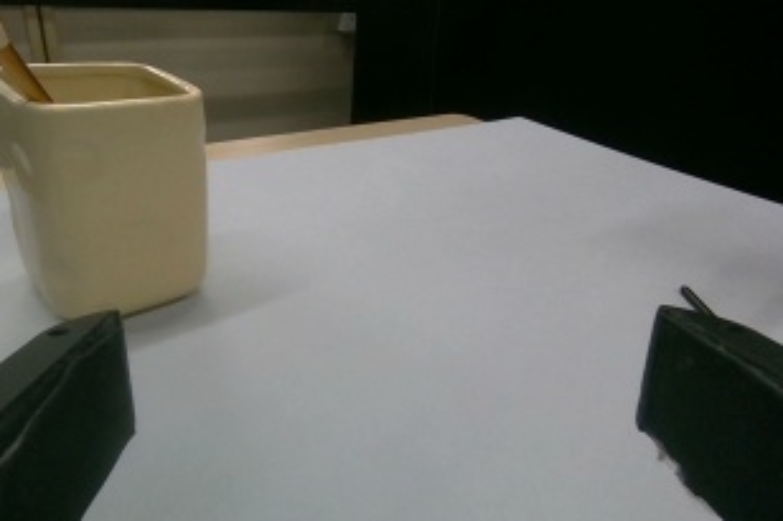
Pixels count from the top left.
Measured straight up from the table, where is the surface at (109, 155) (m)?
Its height is 0.090 m.
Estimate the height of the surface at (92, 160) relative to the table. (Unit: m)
Its height is 0.089 m.
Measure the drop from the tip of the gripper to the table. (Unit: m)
I'd estimate 0.110 m.
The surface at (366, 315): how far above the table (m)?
Its height is 0.000 m.
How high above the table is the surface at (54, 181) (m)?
It's 0.081 m up.
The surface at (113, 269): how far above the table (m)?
It's 0.035 m up.
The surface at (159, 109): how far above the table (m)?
Its height is 0.106 m.
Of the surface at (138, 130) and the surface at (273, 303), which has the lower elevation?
It's the surface at (273, 303).
